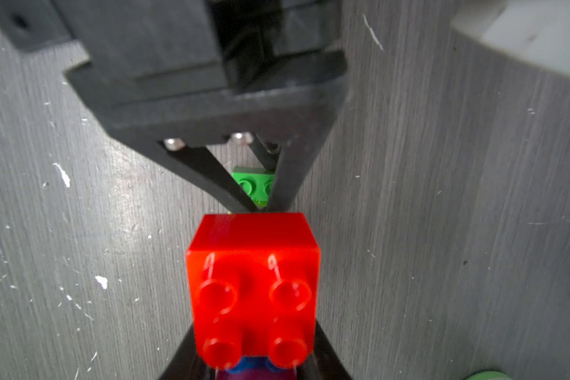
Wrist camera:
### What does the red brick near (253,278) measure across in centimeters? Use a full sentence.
The red brick near (253,278) is approximately 3.3 centimeters in width.

